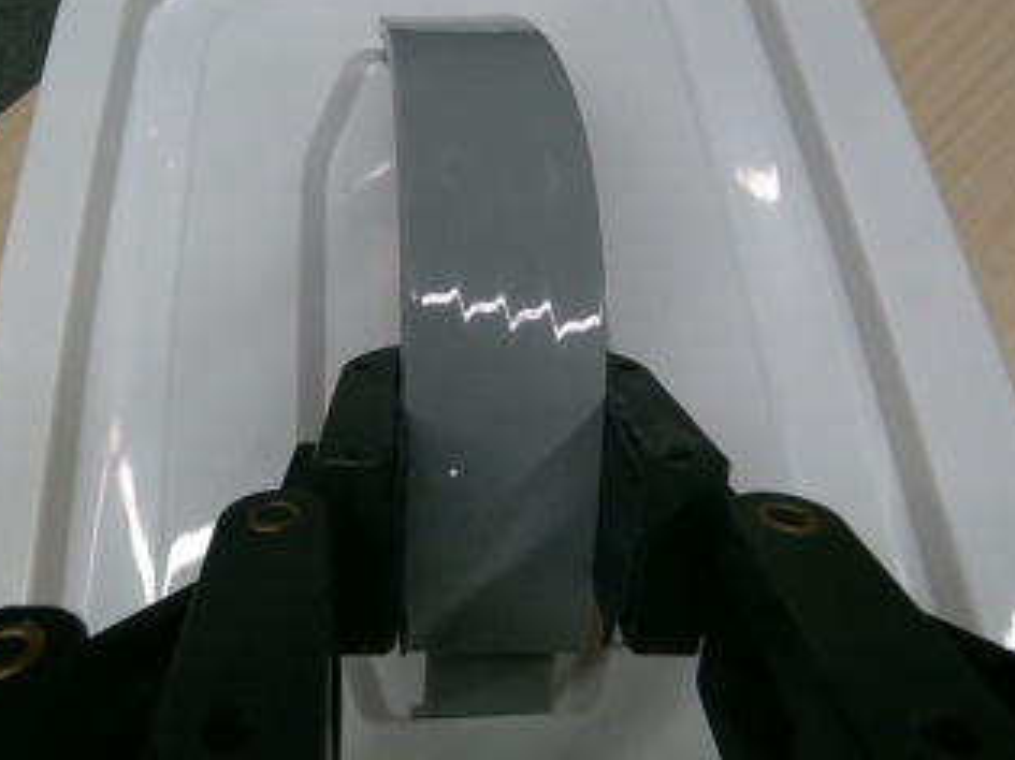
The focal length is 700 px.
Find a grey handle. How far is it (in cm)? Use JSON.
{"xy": [494, 310], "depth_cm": 9.0}
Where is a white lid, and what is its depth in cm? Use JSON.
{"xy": [146, 310], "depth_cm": 16.7}
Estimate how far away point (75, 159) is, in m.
0.174
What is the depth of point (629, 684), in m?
0.111
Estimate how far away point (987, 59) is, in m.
0.276
